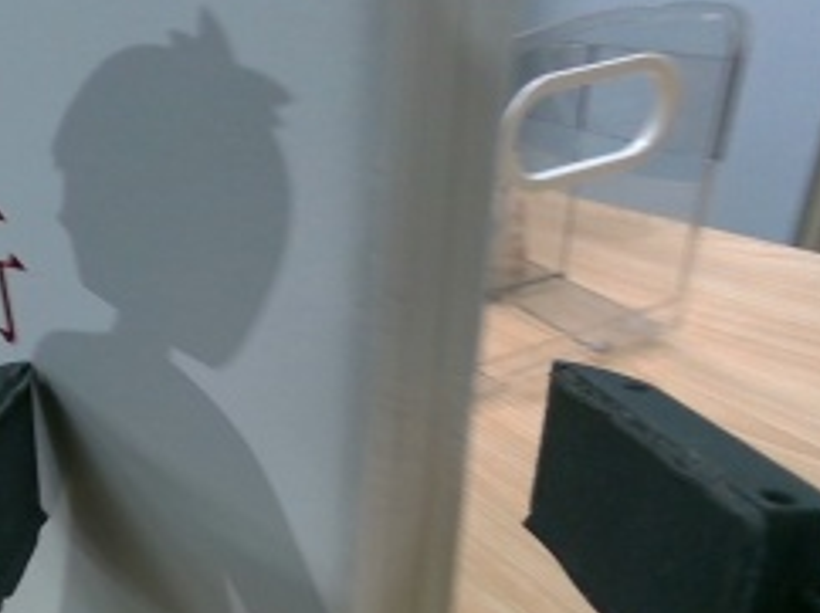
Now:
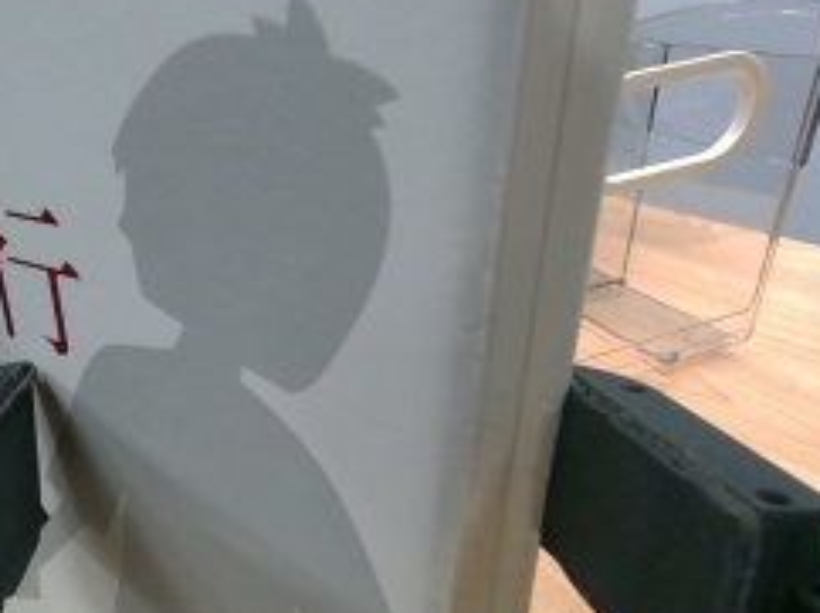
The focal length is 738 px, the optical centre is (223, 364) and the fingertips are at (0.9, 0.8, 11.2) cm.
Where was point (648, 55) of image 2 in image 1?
[577, 55]
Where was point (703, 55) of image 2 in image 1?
[622, 57]
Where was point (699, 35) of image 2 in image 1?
[622, 37]
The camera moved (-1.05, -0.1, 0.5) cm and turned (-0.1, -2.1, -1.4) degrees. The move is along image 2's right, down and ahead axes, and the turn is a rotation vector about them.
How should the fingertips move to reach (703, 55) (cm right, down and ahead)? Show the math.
Match in image 1: (622, 57)
Lens distortion: small
With the camera's turn undone = (622, 57) rotated by (0.1, 2.1, 1.4) degrees = (666, 59)
Disparity in x = 666 - 703 = -37 px
Pixels from centre = 666 - 223 = 443 px
Depth = (focal length * move right - pixels from centre * move ahead) / disparity = (738 * (-1.05) - 443 * 0.5) / (-37) = (-774.9 - 221.5) / (-37) = -996.4 / (-37) = 26.9 cm
Right of the camera ~ 17.7 cm
Down from the camera ~ -11.4 cm
From the fingertips = (right, down, depth) - fingertips = (17.7, -11.4, 26.9) - (0.9, 0.8, 11.2) = (16.8, -12.2, 15.7) cm
If I closed now, would that point be between the fingertips? no
